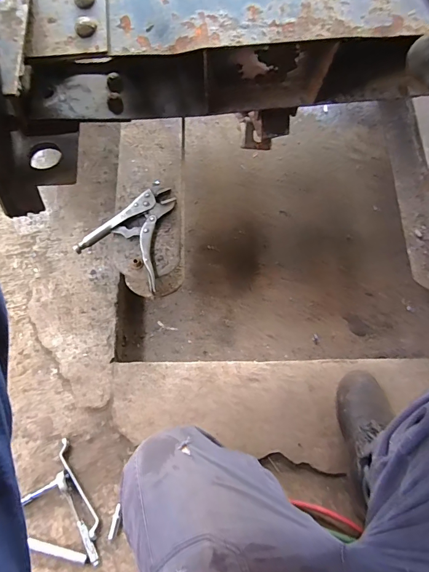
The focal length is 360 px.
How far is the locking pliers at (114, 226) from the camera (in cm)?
68.0
